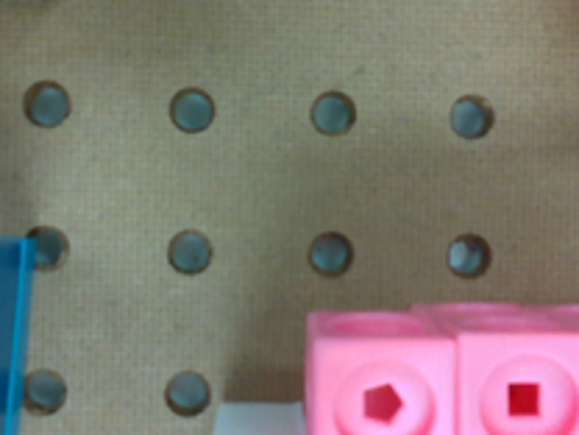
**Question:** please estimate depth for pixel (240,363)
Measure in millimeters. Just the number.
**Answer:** 154

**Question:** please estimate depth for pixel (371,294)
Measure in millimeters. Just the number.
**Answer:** 155

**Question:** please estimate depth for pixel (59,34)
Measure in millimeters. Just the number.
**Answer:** 150

